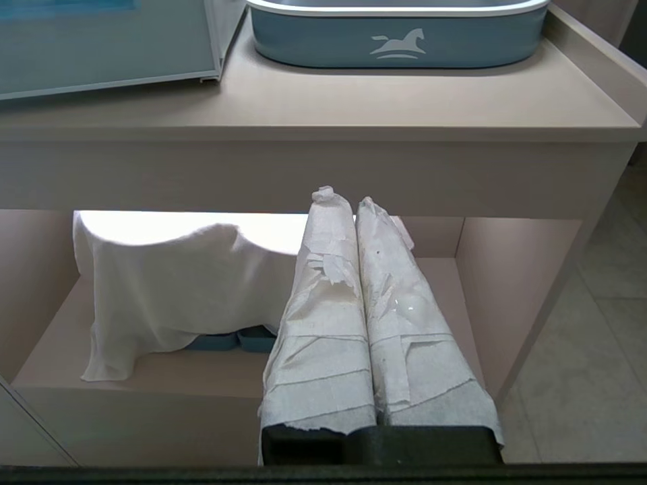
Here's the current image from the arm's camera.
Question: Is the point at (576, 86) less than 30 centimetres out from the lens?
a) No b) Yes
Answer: a)

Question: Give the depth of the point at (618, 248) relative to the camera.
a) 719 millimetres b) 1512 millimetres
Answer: b)

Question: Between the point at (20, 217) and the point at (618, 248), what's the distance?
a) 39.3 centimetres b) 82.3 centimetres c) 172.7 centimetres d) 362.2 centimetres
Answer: c)

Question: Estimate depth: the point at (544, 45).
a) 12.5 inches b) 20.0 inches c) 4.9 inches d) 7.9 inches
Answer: b)

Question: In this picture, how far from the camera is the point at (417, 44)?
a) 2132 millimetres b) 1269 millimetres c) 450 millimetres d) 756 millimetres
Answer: c)

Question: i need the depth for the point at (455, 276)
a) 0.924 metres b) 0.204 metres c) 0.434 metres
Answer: a)

